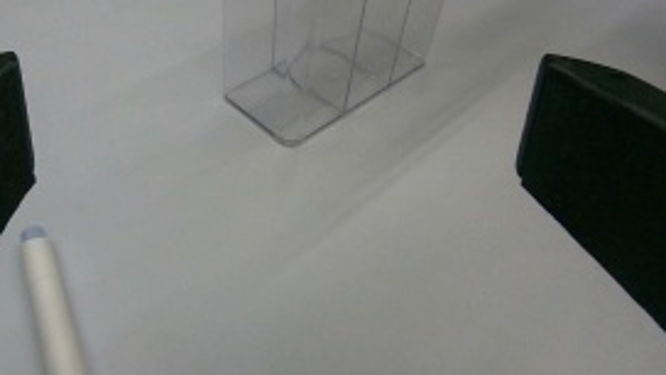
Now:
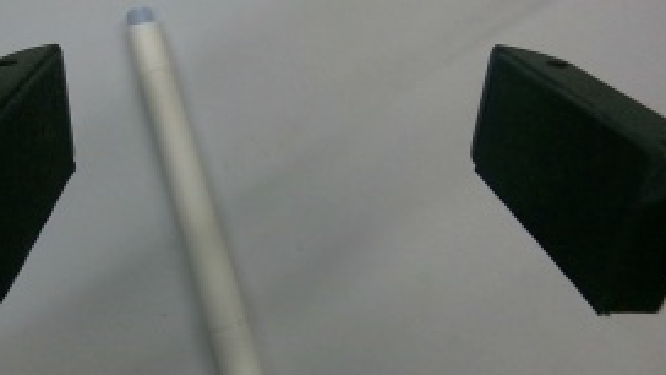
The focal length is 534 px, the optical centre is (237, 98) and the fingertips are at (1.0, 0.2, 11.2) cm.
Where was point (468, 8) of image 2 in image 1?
[324, 198]
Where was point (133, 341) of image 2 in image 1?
out of view
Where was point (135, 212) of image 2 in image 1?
out of view
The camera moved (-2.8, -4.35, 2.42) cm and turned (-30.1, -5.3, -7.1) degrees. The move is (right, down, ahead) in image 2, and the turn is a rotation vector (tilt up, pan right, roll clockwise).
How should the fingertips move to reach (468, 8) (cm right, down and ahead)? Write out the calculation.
In image 1: (324, 198)
Lens distortion: small
Without the rotation = (324, 198) rotated by (30.1, 5.3, 7.1) degrees = (385, -77)
Shift in y = -77 - 8 = -85 px
Pixels from centre = -77 - 98 = -175 px
Depth = (focal length * move down - pixels from centre * move ahead) / shift = (534 * (-4.35) - (-175) * 2.42) / (-85) = (-2322.9 - (-423.5)) / (-85) = -1899.4 / (-85) = 22.3 cm
Right of the camera = (x - centre x) * depth / focal length = (468 - 237) * 22.3 / 534 = 9.6 cm
Down from the camera = (y - centre y) * depth / focal length = (8 - 98) * 22.3 / 534 = -3.8 cm
Offset = (right, down, depth) - fingertips = (9.6, -3.8, 22.3) - (1.0, 0.2, 11.2) = (8.6, -4.0, 11.1) cm
Is that point where the fingertips would close? no
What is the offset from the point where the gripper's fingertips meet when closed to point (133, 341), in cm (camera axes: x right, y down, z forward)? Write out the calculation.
In image 1: out of view, so can't triangulate
Depth by eye: about 17.7 cm
Right of the camera = (x - centre x) * depth / focal length = (133 - 237) * 17.7 / 534 = -3.4 cm
Down from the camera = (y - centre y) * depth / focal length = (341 - 98) * 17.7 / 534 = 8.1 cm
Offset = (right, down, depth) - fingertips = (-3.4, 8.1, 17.7) - (1.0, 0.2, 11.2) = (-4.4, 7.9, 6.5) cm
Is that point where the fingertips would close? no
